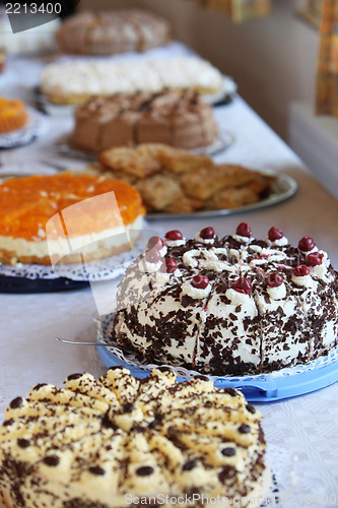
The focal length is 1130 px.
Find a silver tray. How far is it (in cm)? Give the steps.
Pixel: (206, 150)
Edges: (56, 150), (232, 142)
Apparent span = sqrt((232 - 56)^2 + (150 - 142)^2) = 176 px
Real span ≈ 31.5 cm
Depth = focal length * real span / apparent span = 1130 * 31.5 / 176 = 202.2 cm
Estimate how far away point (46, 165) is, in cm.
196.5
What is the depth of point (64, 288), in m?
1.541
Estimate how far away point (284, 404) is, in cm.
130.5
